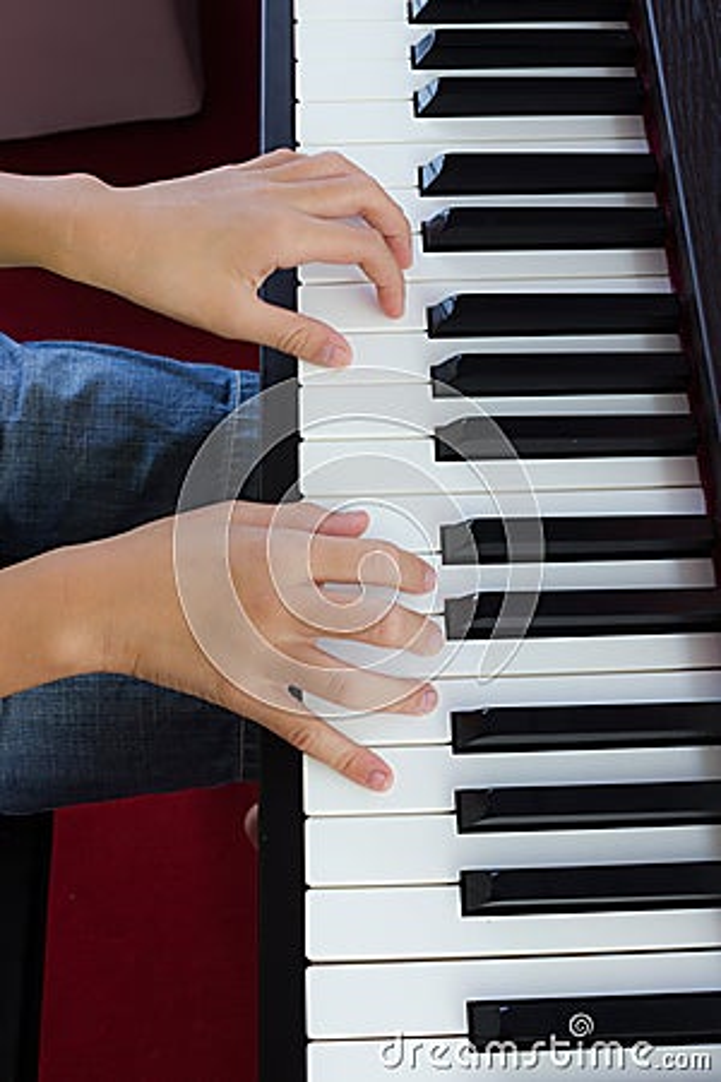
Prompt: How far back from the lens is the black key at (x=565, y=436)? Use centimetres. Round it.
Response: roughly 80 cm

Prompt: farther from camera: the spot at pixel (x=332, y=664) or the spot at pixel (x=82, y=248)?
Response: the spot at pixel (x=82, y=248)

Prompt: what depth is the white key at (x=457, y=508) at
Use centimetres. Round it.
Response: roughly 79 cm

